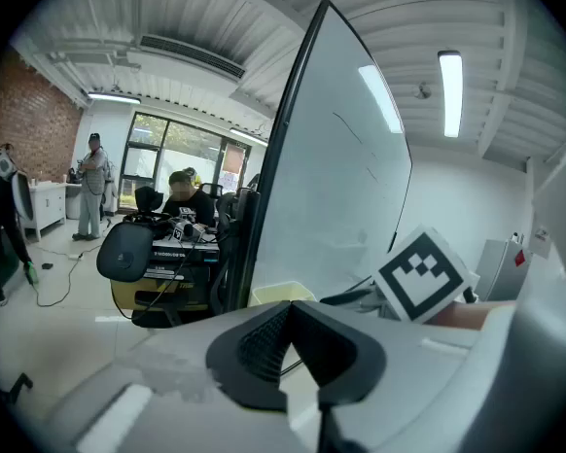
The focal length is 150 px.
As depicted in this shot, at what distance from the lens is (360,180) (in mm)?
386

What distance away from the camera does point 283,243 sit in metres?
0.27

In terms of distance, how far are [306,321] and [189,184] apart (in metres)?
1.42

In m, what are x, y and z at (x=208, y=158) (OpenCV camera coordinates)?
(-1.913, -1.732, 3.332)

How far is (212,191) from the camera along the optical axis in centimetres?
200.5

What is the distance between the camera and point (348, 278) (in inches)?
22.33

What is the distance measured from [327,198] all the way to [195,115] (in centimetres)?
412.1

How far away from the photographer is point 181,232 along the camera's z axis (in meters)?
0.59

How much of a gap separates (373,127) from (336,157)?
240mm

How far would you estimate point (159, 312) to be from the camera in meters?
0.54

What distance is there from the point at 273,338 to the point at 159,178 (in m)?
4.06

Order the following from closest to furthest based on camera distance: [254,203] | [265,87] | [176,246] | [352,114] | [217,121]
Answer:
[254,203] < [352,114] < [176,246] < [265,87] < [217,121]

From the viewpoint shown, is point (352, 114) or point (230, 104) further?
point (230, 104)

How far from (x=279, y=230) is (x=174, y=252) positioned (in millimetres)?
604

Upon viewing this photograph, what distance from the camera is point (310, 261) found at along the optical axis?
0.34m

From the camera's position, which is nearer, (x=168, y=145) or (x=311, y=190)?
(x=311, y=190)

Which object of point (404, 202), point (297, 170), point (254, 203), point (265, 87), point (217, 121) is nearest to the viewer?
point (254, 203)

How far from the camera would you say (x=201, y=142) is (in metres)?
3.10

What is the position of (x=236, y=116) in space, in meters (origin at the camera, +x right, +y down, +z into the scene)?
(-1.089, -2.588, 2.867)

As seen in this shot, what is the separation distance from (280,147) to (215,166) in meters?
4.00

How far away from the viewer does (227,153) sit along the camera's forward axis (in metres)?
3.54

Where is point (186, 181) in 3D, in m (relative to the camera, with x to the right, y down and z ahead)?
(-0.840, -0.390, 1.110)

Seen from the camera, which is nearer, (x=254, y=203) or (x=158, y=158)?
(x=254, y=203)
